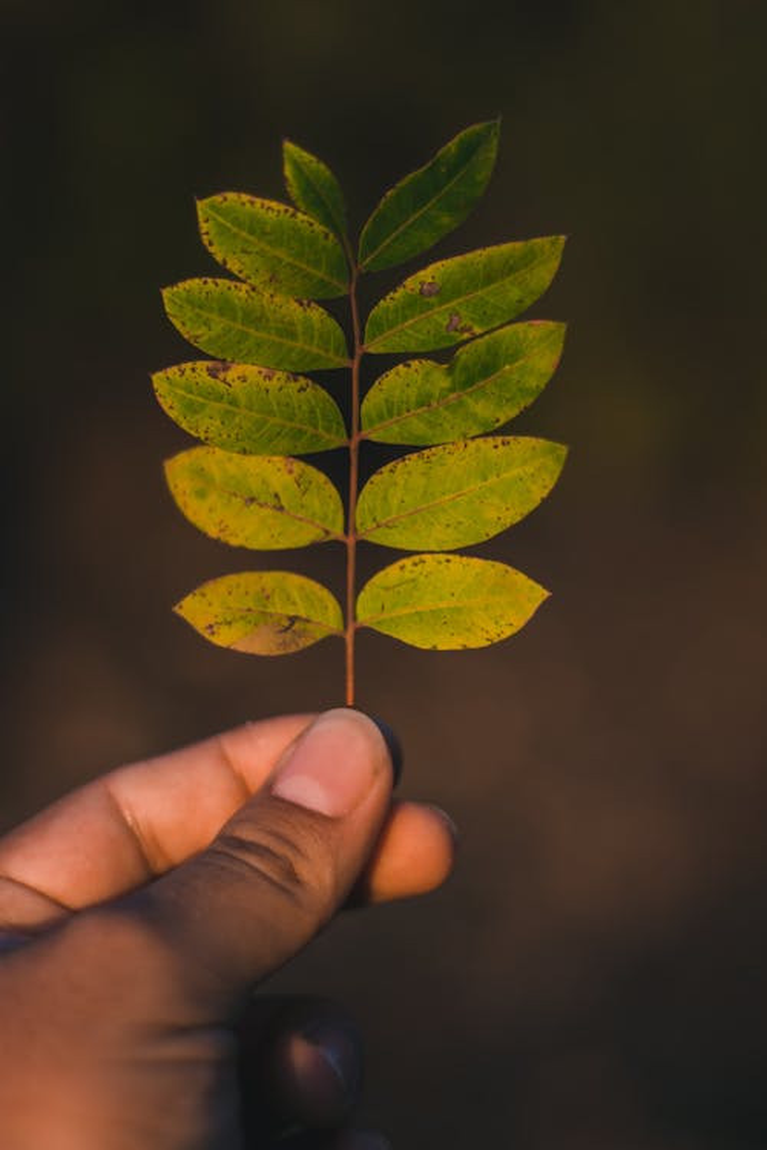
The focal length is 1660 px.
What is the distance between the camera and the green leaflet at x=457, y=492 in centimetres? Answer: 27.3 cm
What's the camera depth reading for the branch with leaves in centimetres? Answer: 27.4 cm
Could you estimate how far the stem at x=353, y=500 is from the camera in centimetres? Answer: 27.6 cm
